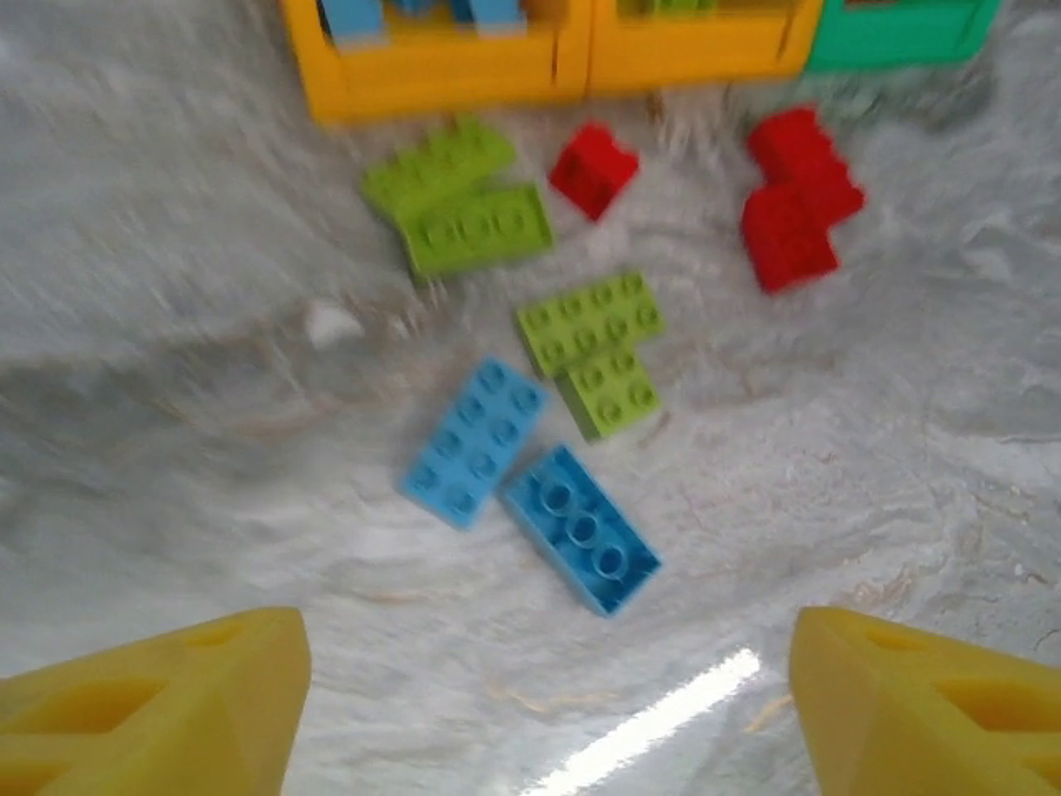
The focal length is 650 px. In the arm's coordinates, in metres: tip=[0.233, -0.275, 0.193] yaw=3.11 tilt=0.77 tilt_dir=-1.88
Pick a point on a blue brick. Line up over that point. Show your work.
Blue brick: at (557, 504)
Where the gripper would land: (433, 609)
Offset right in the picture ≈ 0.046 m
Offset up in the picture ≈ 0.040 m
Picture right, in the arm's axes = (cos(yaw), sin(yaw)) = (cos(3.11), sin(3.11)) = (-1.000, 0.032)
Picture up, in the arm's axes = (-sin(yaw), cos(yaw)) = (-0.032, -1.000)
Move = offset right × picture right + offset up × picture up = 0.046 × (-1.000, 0.032) + 0.040 × (-0.032, -1.000) = (-0.047, -0.039) m
Target = tip + move = (0.233, -0.275) + (-0.047, -0.039) = (0.186, -0.314) m
Length of the move = √((-0.047)² + (-0.039)²) = 0.061 m
Already lined up (within 0.02 m)? 0.061 ≥ 0.02, so no
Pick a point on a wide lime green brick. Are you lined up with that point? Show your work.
Wide lime green brick: at (458, 156)
Where the gripper would land: (433, 609)
Offset right in the picture ≈ -0.001 m
Offset up in the picture ≈ 0.184 m
Picture right, in the arm's axes = (cos(yaw), sin(yaw)) = (cos(3.11), sin(3.11)) = (-1.000, 0.032)
Picture up, in the arm's axes = (-sin(yaw), cos(yaw)) = (-0.032, -1.000)
Move = offset right × picture right + offset up × picture up = -0.001 × (-1.000, 0.032) + 0.184 × (-0.032, -1.000) = (-0.005, -0.184) m
Target = tip + move = (0.233, -0.275) + (-0.005, -0.184) = (0.228, -0.459) m
Length of the move = √((-0.005)² + (-0.184)²) = 0.184 m
Lined up (within 0.02 m)? 0.184 ≥ 0.02, so no
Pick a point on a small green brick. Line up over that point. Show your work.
Small green brick: at (609, 314)
Where the gripper would land: (433, 609)
Offset right in the picture ≈ 0.070 m
Offset up in the picture ≈ 0.125 m
Picture right, in the arm's axes = (cos(yaw), sin(yaw)) = (cos(3.11), sin(3.11)) = (-1.000, 0.032)
Picture up, in the arm's axes = (-sin(yaw), cos(yaw)) = (-0.032, -1.000)
Move = offset right × picture right + offset up × picture up = 0.070 × (-1.000, 0.032) + 0.125 × (-0.032, -1.000) = (-0.074, -0.123) m
Target = tip + move = (0.233, -0.275) + (-0.074, -0.123) = (0.159, -0.398) m
Length of the move = √((-0.074)² + (-0.123)²) = 0.144 m
Already lined up (within 0.02 m)? 0.144 ≥ 0.02, so no
